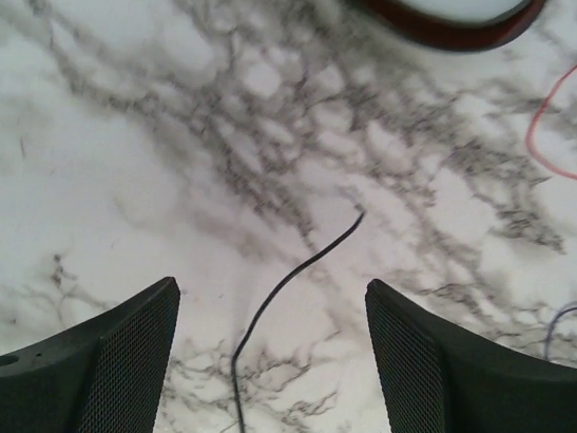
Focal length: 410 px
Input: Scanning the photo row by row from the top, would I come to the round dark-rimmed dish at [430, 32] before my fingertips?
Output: yes
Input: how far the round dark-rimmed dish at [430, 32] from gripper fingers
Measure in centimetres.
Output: 19.3 cm
